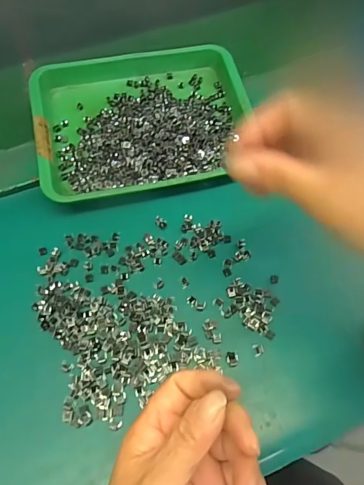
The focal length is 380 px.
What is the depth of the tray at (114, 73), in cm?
38.8
